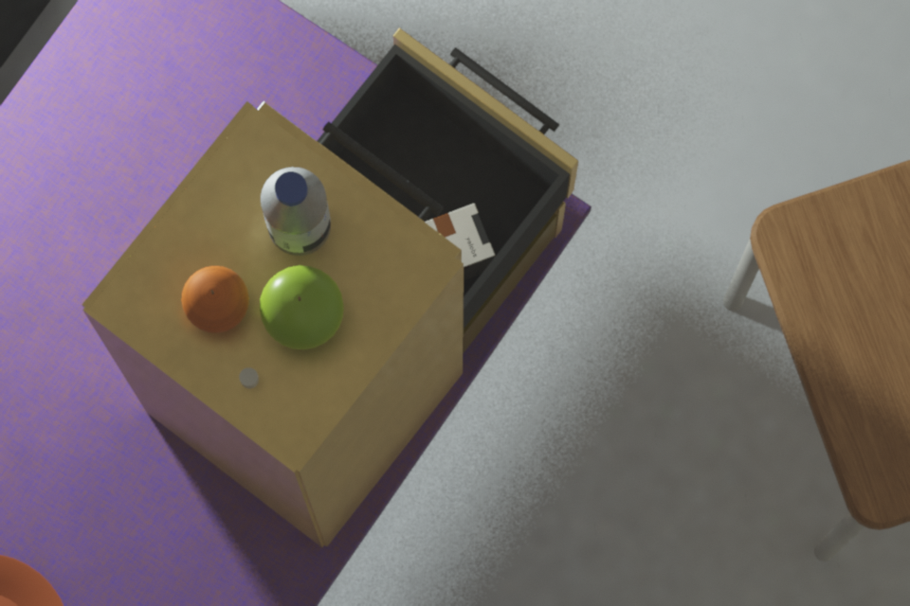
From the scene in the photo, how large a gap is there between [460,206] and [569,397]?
95.7 cm

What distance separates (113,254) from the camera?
11.608 ft

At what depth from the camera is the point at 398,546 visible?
4.255 meters

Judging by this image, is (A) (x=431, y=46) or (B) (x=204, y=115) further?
(A) (x=431, y=46)

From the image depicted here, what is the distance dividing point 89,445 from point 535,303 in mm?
1003

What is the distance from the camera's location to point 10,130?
3568 millimetres

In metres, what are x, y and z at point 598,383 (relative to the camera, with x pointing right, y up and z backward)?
(0.205, -0.116, -4.301)

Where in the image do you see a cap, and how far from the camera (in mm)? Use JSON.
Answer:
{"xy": [248, 378], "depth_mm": 2875}

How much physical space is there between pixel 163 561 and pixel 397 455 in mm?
295

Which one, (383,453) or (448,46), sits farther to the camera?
(448,46)

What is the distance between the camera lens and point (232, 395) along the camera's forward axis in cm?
288.8

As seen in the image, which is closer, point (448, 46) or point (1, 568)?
point (1, 568)

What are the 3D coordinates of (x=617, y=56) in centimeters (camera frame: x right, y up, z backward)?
(23.7, 36.0, -439.6)

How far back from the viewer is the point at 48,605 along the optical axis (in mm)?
3442

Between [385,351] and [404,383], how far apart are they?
221 mm

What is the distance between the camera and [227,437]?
3.043m

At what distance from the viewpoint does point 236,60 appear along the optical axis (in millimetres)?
3585

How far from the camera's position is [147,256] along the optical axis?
2915mm
